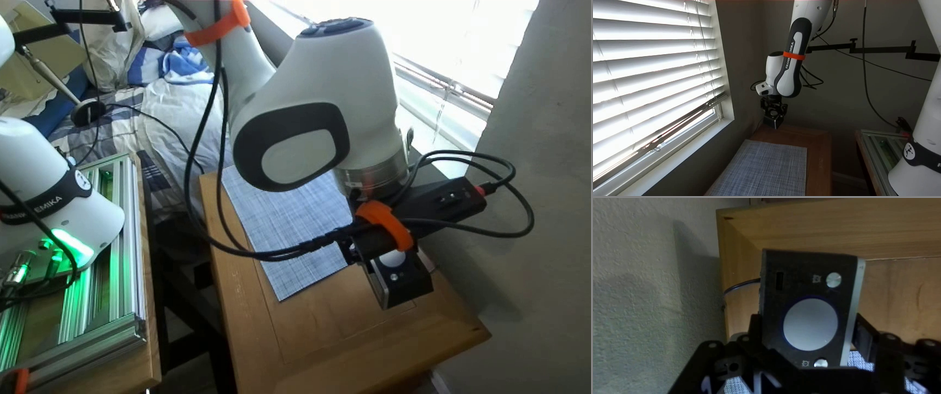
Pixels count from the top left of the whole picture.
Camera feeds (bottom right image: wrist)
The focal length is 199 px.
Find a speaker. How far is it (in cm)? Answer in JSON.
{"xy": [810, 323], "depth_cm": 14.5}
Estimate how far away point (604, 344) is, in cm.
20.1
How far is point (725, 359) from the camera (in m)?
0.11
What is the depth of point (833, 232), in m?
0.26
